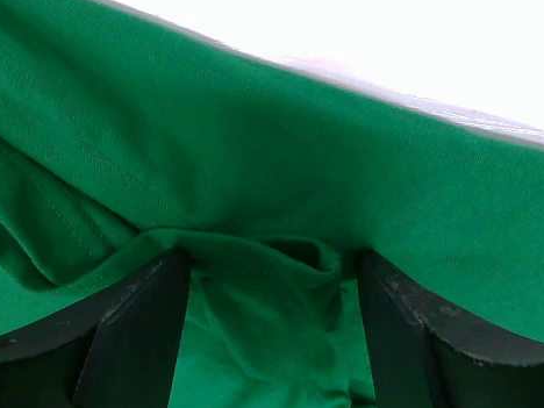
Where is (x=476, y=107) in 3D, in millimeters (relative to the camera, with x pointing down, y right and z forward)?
(-26, 54, 118)

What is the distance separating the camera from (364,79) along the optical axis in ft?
0.39

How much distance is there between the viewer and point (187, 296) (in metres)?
0.15

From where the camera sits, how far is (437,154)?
117mm

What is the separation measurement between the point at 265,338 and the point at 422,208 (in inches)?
2.55

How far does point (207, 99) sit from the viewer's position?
12.0cm

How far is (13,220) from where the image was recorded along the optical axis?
0.447 ft

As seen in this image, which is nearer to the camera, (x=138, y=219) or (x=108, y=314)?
(x=108, y=314)

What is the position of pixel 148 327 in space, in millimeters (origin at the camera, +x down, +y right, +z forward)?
(29, -29, 106)

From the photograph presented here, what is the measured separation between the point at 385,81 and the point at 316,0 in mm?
27

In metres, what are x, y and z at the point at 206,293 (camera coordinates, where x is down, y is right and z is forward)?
(0.028, -0.021, 0.145)

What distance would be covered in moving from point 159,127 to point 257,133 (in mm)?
27

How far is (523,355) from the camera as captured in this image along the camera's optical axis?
0.06 meters

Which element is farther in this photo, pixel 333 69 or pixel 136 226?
pixel 136 226

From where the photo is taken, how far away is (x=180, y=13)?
0.12 meters

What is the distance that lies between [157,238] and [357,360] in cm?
7.8

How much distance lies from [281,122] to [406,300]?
0.06 meters

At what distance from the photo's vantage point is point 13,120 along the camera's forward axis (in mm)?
129

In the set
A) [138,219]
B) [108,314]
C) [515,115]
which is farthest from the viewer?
[138,219]

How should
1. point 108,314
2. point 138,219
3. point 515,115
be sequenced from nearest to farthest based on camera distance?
point 108,314 → point 515,115 → point 138,219

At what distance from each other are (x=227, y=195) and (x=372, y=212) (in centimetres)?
4.2

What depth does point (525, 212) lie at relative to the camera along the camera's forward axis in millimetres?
122

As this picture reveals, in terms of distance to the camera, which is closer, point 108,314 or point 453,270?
point 108,314
